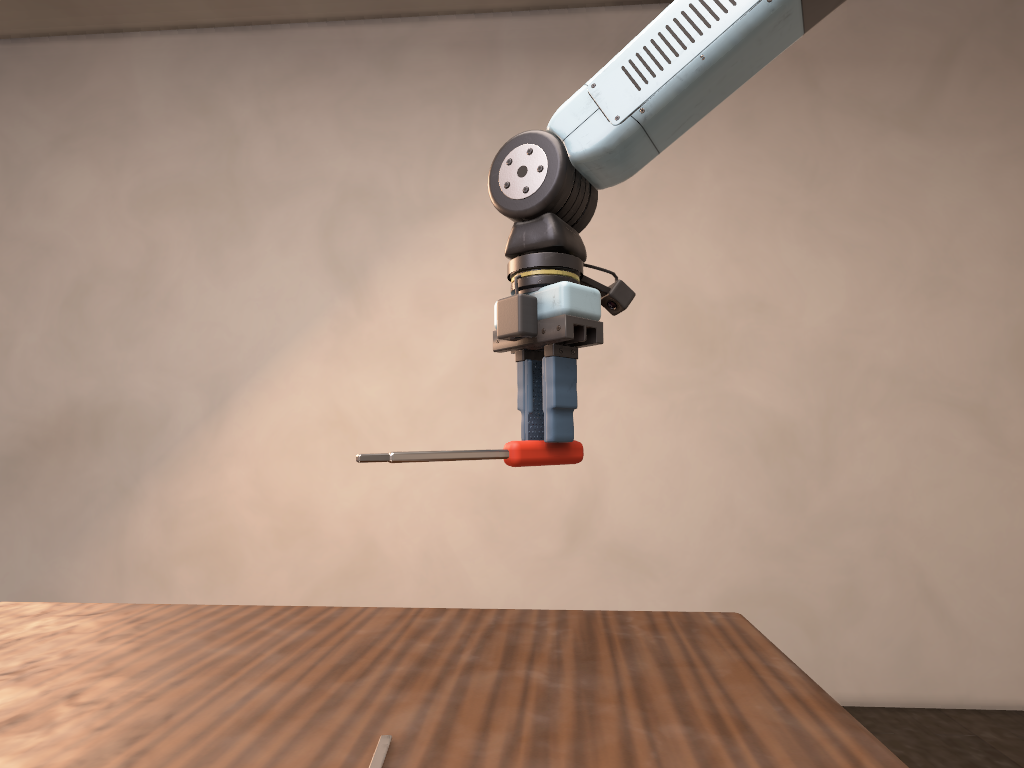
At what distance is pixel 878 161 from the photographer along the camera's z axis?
206.9 centimetres

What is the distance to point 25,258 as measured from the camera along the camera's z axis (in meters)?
2.255

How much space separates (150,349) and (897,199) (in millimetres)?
2882

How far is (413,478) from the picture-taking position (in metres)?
2.068

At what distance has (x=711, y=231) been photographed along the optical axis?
6.839 feet

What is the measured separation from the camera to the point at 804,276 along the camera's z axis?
204.6cm

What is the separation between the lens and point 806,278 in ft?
6.710

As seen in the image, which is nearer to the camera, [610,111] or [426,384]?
[610,111]

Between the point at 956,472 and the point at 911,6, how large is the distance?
1748mm

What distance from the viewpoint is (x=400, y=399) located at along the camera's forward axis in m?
2.100

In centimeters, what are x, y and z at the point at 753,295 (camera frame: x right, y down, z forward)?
(88.7, -32.5, 205.2)

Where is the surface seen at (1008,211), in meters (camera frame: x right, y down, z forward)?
(1.796, -0.624, 2.021)

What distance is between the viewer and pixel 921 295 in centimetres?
201.3

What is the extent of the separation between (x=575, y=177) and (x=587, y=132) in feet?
0.125

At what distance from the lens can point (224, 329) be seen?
2.171 m

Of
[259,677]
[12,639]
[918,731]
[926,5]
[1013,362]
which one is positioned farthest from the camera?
[926,5]

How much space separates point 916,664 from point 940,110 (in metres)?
1.986

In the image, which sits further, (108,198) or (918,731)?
(108,198)

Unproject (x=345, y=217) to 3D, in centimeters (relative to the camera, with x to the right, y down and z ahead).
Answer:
(-65.1, -65.1, 218.3)

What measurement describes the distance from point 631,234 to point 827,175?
2.473 ft

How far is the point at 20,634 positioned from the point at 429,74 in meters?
2.229

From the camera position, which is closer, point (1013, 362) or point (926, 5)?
point (1013, 362)

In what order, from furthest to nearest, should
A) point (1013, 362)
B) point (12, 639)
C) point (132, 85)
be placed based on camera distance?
point (132, 85)
point (1013, 362)
point (12, 639)
